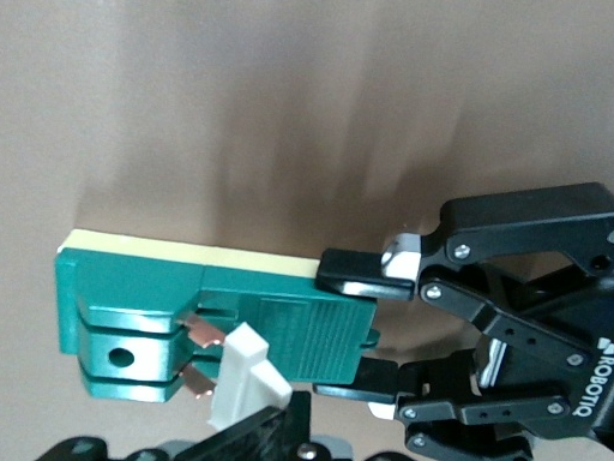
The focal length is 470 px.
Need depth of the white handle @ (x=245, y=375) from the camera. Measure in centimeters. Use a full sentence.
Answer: The distance from the camera to the white handle @ (x=245, y=375) is 14.9 centimeters.
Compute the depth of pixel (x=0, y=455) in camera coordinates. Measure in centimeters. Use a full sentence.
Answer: The distance from the camera to pixel (x=0, y=455) is 22.9 centimeters.
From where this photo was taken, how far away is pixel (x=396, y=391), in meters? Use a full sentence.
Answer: The camera is separated from pixel (x=396, y=391) by 0.200 meters.
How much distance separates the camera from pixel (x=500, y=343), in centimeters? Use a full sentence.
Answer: From the lens, pixel (x=500, y=343) is about 17.4 centimeters away.
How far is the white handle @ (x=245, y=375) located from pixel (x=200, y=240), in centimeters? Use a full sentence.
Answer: distance from the white handle @ (x=245, y=375) to pixel (x=200, y=240) is roughly 6.4 centimeters
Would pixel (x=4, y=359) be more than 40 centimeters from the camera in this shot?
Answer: No.
